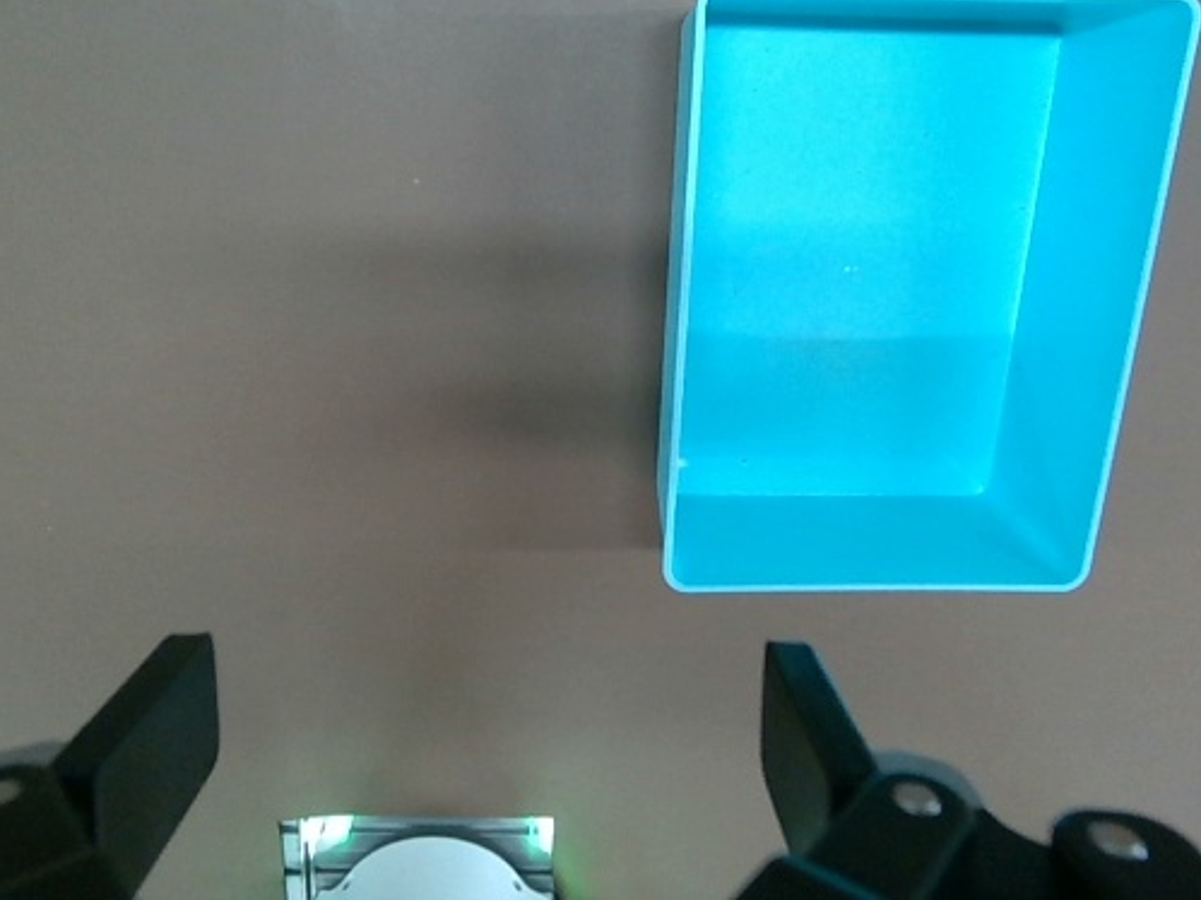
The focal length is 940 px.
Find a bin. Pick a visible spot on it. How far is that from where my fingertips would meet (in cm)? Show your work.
Where the fingertips would meet: at (498, 665), depth ≈ 16.4 cm
Bin: at (1120, 277), depth ≈ 48.6 cm
Ahead = object depth − fingertip depth = 48.6 − 16.4 = 32.2 cm
Right of the fingertips ≈ 30.5 cm
Down from the fingertips ≈ -8.5 cm
Straight-line distance = √(ahead² + right² + down²) = √(32.2² + 30.5² + (-8.5)²) = 45.2 cm
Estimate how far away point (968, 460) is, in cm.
60.3
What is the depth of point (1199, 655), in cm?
65.1
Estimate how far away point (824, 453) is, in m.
0.599
